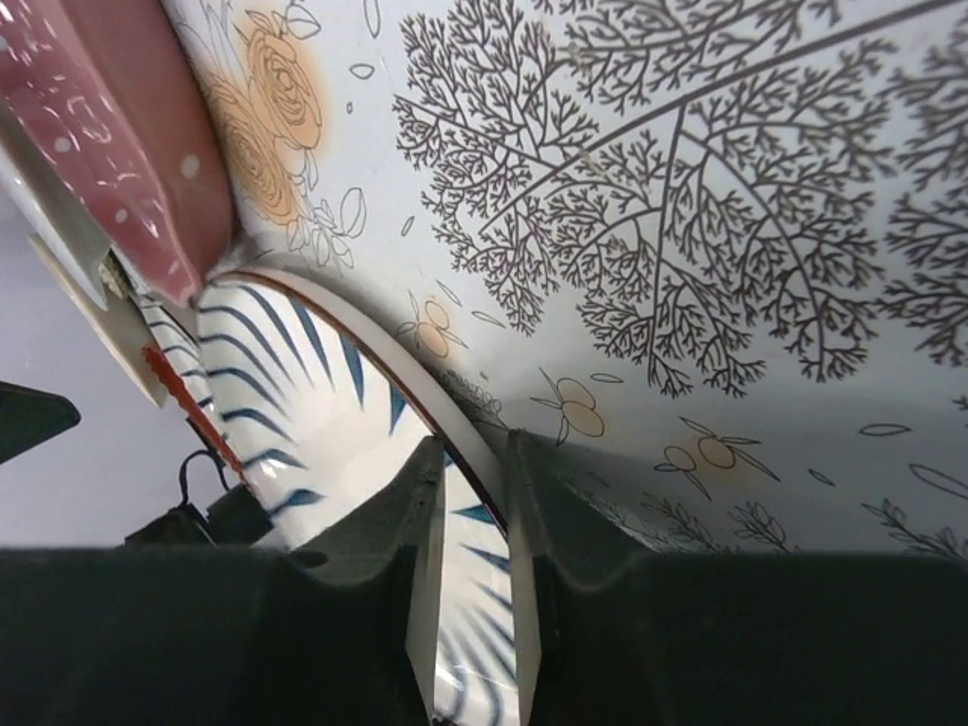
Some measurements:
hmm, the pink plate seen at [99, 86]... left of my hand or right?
Left, as far as I can tell.

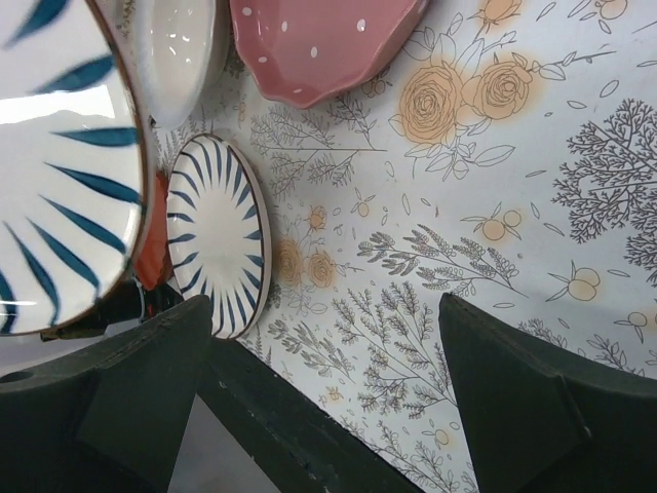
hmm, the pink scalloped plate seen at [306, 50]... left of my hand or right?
Left, as far as I can tell.

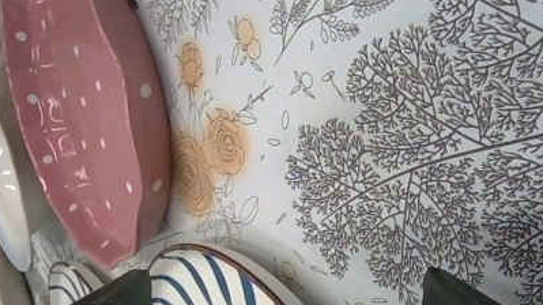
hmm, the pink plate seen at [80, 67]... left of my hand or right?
Left, as far as I can tell.

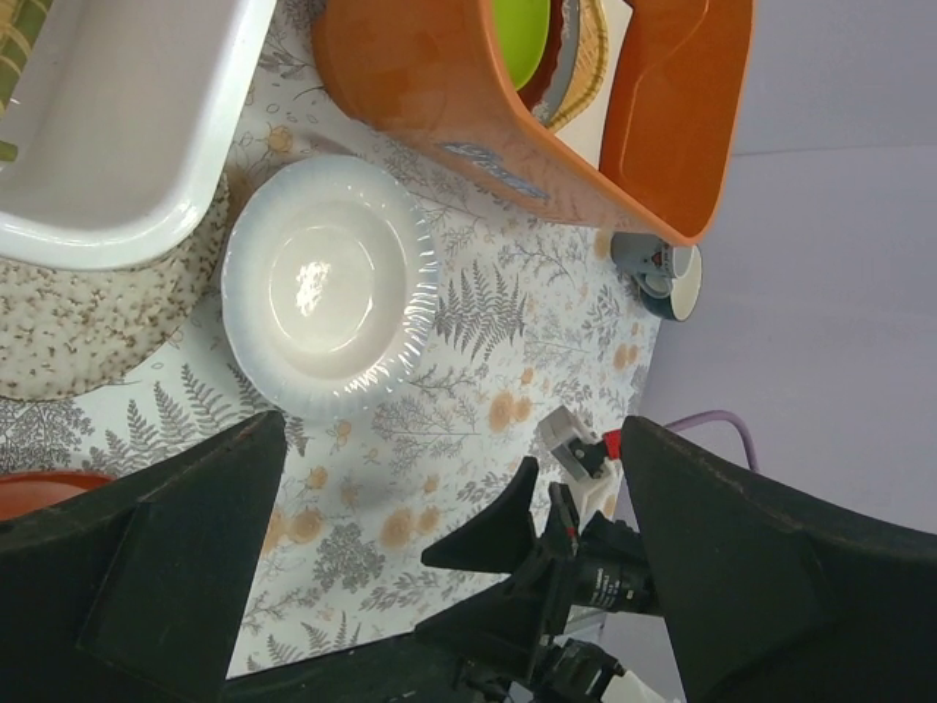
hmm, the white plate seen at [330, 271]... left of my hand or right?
Left, as far as I can tell.

